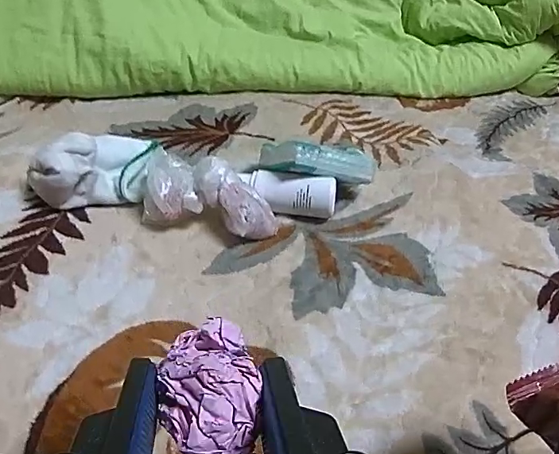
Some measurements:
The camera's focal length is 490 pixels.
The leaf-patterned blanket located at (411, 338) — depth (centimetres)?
Maybe 27.0 centimetres.

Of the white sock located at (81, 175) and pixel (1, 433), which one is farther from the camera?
Looks like the white sock located at (81, 175).

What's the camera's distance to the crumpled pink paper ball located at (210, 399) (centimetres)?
About 10.1 centimetres from the camera.

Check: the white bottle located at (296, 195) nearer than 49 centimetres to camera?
yes

